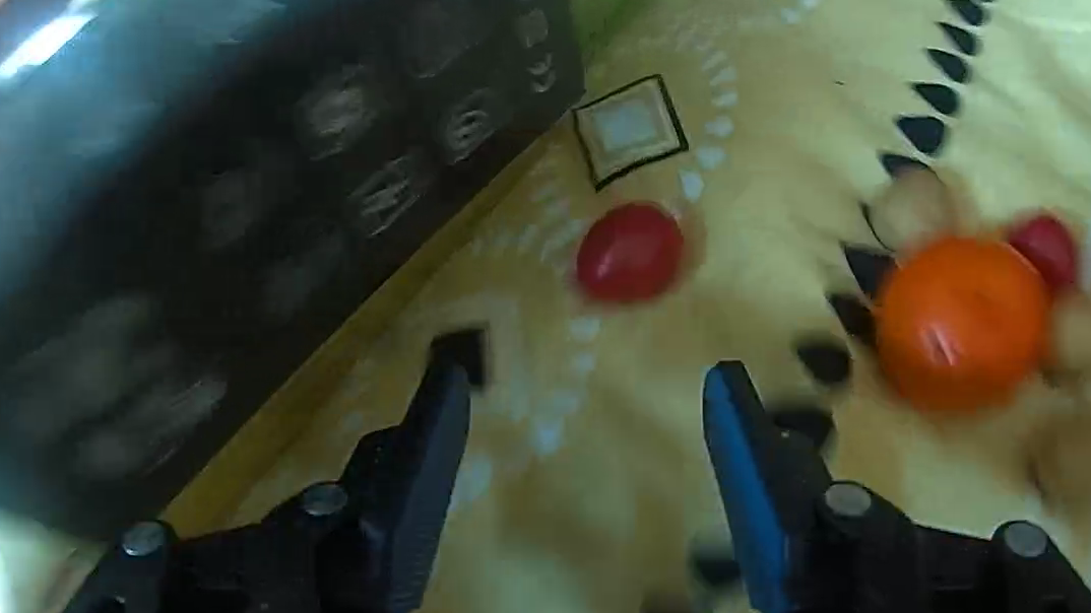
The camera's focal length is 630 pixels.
### If this photo were rotated a quarter turn anticlockwise, which part would the orange at pixel <963, 322> end up in, top or bottom?
top

### If the orange at pixel <963, 322> and the small red fruit at pixel <630, 252> swapped places, which one would move rightward in the picture, the orange at pixel <963, 322> or the small red fruit at pixel <630, 252>?
the small red fruit

